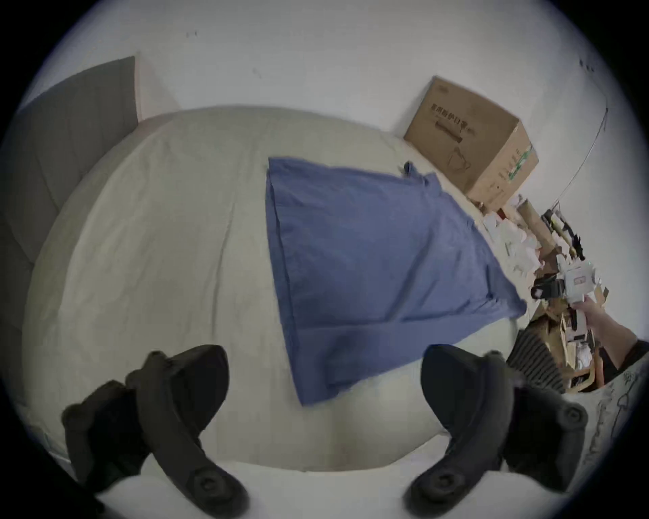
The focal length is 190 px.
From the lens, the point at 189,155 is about 0.340m away.
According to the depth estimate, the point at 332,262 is 0.274m from the camera.
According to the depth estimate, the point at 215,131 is 0.439m from the camera.
